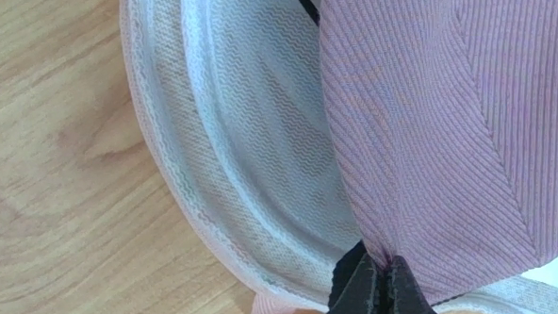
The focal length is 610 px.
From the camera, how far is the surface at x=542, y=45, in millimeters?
145mm
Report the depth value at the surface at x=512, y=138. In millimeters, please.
146mm
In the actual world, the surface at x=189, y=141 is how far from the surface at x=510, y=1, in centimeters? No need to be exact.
9cm
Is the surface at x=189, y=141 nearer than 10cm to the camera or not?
no
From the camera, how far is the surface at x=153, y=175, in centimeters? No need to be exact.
19cm
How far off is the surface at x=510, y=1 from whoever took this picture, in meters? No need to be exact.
0.14m
